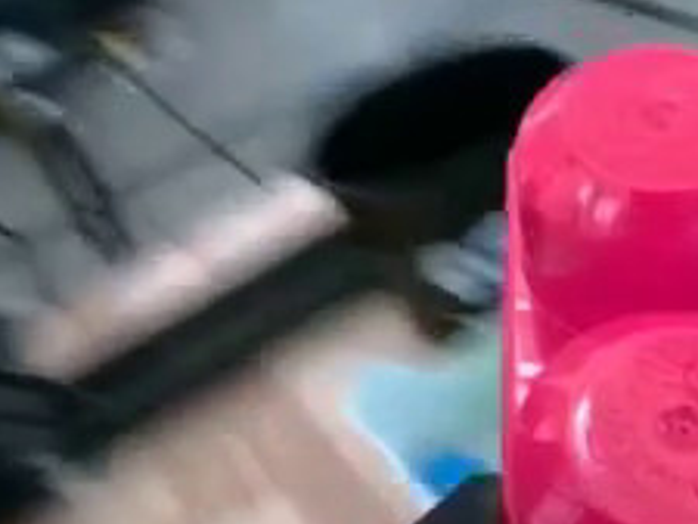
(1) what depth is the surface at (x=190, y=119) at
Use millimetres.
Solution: around 3151 millimetres
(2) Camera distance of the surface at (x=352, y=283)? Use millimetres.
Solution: around 617 millimetres
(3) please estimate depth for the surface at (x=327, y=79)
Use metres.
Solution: around 3.066 metres
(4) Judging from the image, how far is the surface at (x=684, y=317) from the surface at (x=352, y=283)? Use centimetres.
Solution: around 53.9 centimetres
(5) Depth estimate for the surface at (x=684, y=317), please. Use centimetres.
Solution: around 7.8 centimetres
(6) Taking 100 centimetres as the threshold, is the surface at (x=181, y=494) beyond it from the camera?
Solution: no
